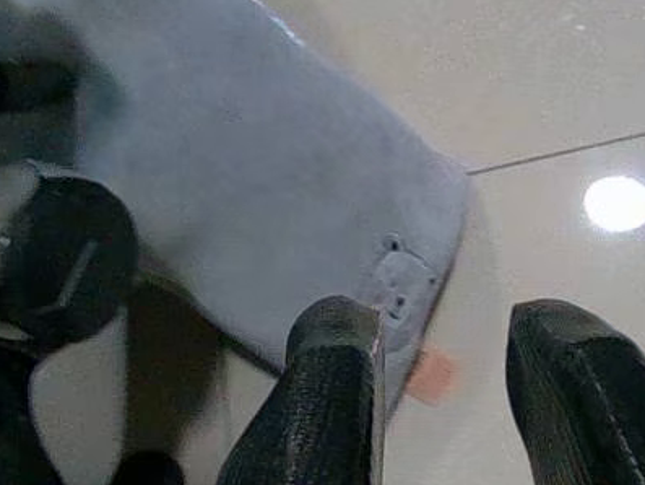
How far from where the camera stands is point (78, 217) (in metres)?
0.35

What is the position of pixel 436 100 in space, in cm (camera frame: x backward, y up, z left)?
(-68.1, 14.6, -11.8)

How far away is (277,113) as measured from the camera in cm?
44.6

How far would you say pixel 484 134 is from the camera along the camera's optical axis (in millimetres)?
656

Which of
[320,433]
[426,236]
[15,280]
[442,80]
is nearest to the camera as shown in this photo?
[320,433]

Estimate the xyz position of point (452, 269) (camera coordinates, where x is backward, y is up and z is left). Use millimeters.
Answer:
(-588, -24, -117)

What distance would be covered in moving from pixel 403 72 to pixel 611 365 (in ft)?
2.19

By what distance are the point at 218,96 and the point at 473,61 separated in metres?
0.37

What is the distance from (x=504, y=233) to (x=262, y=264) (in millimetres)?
252

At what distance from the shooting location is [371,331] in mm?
84

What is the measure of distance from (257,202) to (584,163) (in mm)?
350

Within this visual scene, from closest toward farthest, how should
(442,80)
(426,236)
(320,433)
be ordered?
1. (320,433)
2. (426,236)
3. (442,80)

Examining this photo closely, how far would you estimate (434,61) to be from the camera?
27.75 inches

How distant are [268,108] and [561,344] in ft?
1.27

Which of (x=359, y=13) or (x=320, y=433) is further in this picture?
(x=359, y=13)

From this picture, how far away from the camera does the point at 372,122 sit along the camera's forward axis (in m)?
0.51

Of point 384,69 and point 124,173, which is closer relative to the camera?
point 124,173

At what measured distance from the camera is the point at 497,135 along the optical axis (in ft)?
2.14

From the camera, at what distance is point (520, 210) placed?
2.004 ft

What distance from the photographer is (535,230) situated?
0.60m

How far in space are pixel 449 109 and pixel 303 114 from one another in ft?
0.86

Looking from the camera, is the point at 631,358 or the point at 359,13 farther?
the point at 359,13

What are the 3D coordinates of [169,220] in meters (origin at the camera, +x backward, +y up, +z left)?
(-0.422, 0.013, 0.093)
